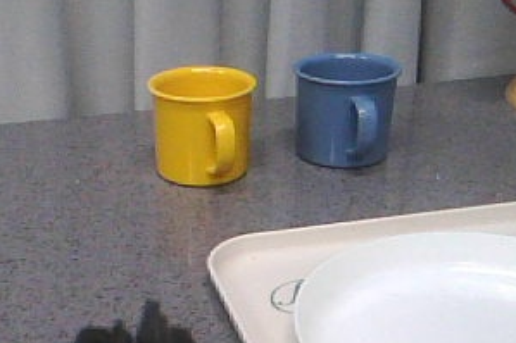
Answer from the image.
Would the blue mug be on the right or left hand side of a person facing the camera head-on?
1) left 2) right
1)

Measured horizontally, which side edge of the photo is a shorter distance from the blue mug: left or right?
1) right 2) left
1)

